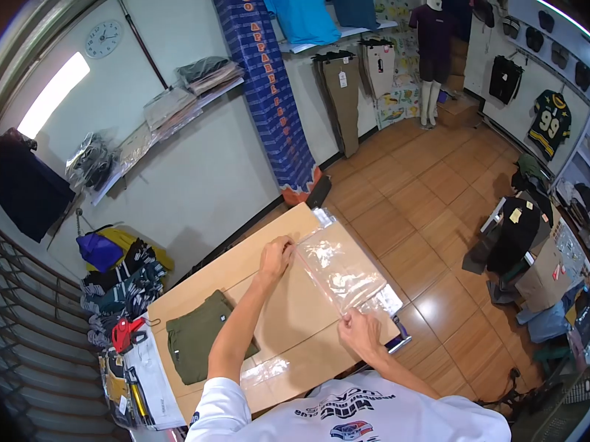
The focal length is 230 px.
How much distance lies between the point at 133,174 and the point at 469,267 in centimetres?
246.4

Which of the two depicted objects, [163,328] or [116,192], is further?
[116,192]

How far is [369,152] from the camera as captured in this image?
6.532ft

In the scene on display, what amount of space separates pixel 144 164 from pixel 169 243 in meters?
0.739

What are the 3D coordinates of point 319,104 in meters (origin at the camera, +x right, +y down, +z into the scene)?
(0.197, -0.983, 1.725)

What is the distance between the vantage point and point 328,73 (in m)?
1.318

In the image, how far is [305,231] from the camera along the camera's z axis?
697 mm

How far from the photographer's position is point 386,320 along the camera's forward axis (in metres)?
0.508

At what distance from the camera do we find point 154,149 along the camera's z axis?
1250 mm

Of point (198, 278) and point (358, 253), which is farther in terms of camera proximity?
point (198, 278)

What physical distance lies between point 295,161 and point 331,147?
1.645 feet

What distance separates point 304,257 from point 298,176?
113.3 centimetres

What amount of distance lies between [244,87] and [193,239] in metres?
1.290

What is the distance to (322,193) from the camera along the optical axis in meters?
1.889

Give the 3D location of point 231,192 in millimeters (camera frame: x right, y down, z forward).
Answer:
(-513, -231, 1780)

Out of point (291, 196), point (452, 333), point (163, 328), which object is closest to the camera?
point (163, 328)

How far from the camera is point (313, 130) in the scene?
5.949ft

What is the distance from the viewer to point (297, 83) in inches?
60.85

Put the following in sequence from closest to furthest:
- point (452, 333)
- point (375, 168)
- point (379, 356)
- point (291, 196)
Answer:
1. point (379, 356)
2. point (452, 333)
3. point (291, 196)
4. point (375, 168)

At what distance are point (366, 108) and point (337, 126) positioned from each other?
498mm

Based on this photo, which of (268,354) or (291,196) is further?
(291,196)

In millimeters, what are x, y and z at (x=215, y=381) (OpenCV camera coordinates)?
(-137, 269, 292)

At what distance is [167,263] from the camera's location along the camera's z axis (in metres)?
1.554
